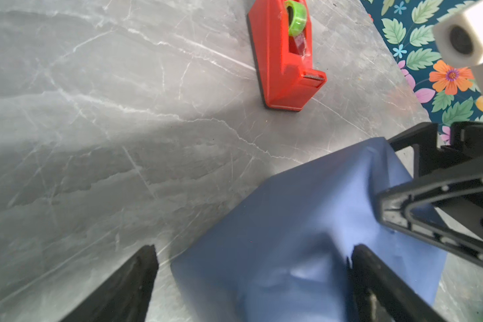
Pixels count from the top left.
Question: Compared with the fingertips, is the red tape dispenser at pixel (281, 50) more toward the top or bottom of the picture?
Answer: top

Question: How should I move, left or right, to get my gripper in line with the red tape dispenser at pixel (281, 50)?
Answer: right

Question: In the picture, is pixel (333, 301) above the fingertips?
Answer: no

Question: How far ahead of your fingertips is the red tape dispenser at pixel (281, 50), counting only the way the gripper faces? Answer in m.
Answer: around 0.220 m

